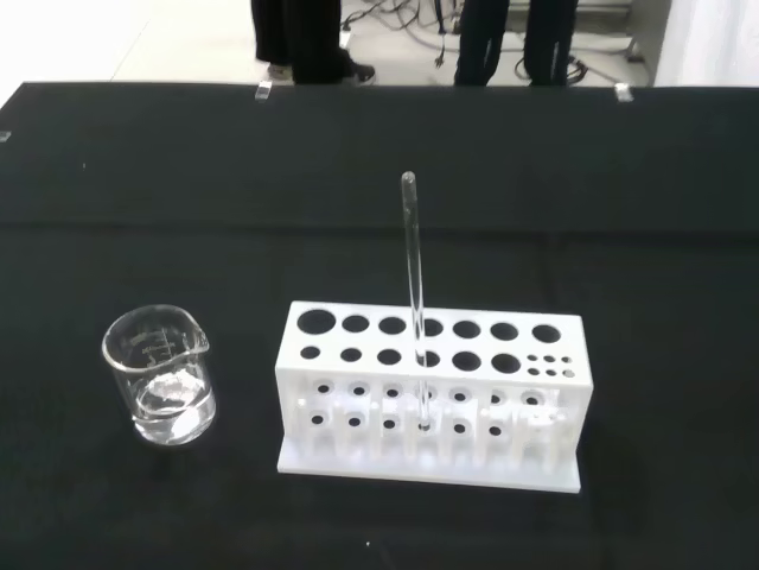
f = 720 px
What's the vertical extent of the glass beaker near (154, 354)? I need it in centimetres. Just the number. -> 9.9
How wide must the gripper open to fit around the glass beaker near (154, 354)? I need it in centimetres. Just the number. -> 6.3
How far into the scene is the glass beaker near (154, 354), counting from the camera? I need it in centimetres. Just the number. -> 58.2
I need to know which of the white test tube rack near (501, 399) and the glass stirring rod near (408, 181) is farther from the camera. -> white test tube rack
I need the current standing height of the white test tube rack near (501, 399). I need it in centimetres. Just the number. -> 9.0
